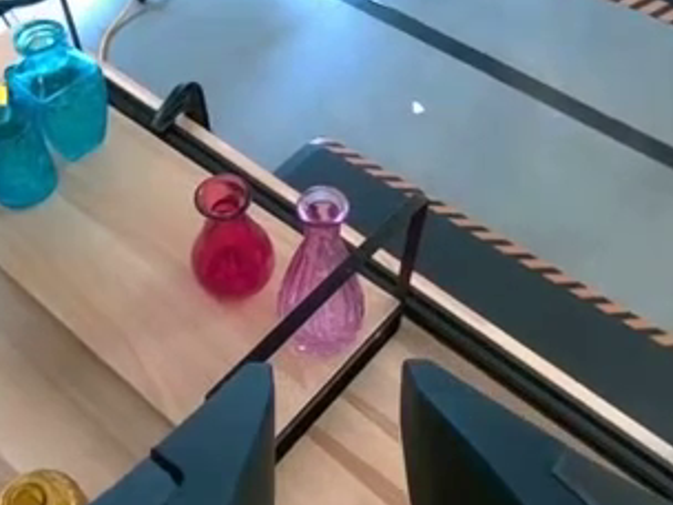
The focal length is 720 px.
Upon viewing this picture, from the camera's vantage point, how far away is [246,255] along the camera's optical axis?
0.564 m

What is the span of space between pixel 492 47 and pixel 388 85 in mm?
360

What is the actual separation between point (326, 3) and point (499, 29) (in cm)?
55.2

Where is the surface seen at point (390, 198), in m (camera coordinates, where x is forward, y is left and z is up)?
(1.836, -0.131, 0.136)

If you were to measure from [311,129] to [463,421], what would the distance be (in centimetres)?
196.2

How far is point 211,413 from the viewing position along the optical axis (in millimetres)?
84

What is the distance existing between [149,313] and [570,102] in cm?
176.7

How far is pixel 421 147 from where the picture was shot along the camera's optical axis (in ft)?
6.496

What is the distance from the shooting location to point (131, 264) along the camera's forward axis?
614 millimetres

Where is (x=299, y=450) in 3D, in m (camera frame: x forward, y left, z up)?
(0.566, 0.030, -0.157)

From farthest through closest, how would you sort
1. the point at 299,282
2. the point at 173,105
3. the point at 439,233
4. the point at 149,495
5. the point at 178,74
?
the point at 178,74
the point at 439,233
the point at 173,105
the point at 299,282
the point at 149,495

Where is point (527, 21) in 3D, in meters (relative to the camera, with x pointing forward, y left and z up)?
(2.305, -0.586, 0.717)

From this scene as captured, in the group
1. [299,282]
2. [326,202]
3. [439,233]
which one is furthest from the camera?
[439,233]

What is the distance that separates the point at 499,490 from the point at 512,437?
0.41 inches

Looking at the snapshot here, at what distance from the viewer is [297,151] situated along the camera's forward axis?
1.948 m

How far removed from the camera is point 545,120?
6.708ft

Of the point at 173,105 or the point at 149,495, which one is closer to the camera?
the point at 149,495

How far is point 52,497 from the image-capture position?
44.7cm

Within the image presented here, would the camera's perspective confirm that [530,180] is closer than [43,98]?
No

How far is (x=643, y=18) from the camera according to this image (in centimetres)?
231.0

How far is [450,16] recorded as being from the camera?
91.40 inches

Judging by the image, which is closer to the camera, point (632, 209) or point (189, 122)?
point (189, 122)

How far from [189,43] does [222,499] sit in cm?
231.1
